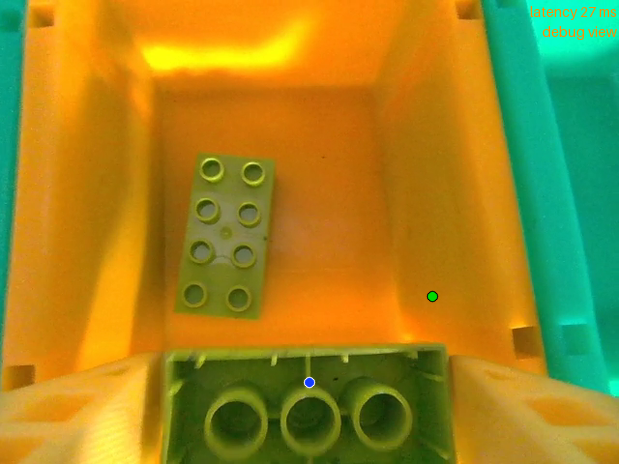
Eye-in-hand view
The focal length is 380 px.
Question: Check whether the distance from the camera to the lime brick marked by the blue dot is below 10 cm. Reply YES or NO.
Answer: YES

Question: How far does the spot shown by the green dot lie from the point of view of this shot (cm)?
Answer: 12.8

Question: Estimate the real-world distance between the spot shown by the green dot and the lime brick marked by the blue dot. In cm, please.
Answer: 6.3

